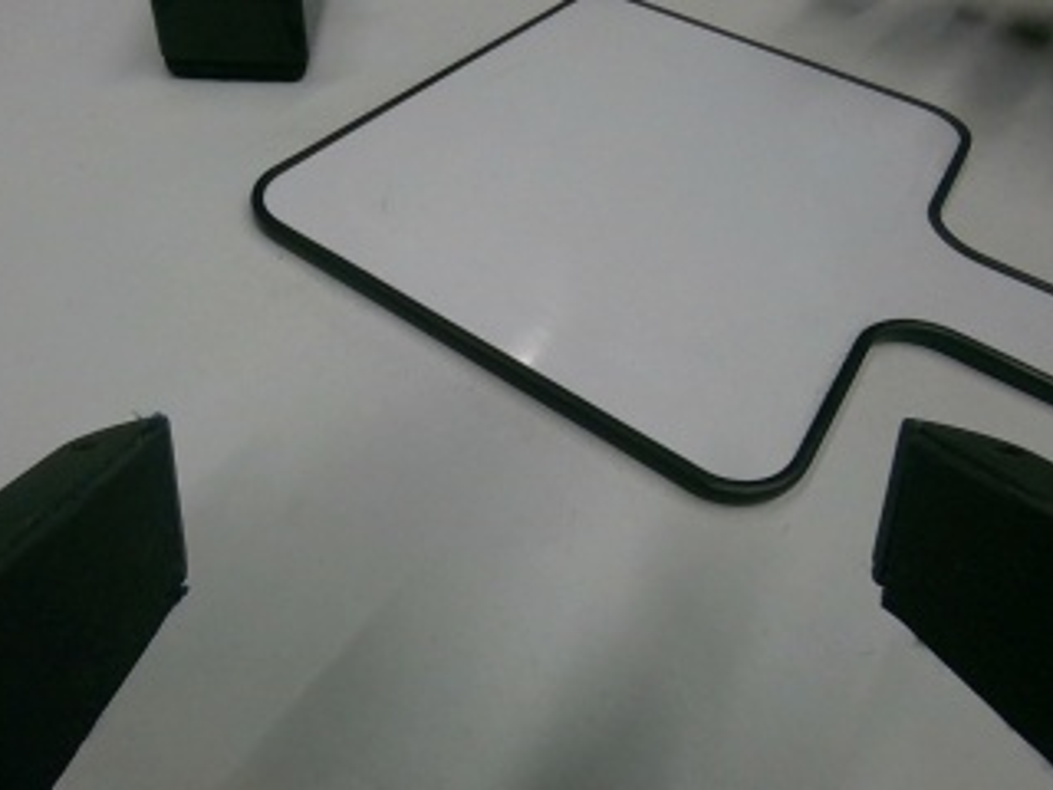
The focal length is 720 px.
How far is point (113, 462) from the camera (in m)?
0.074
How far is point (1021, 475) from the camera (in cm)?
7.1
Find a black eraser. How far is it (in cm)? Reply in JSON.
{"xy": [228, 41], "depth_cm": 23.6}
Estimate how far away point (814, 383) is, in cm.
17.0
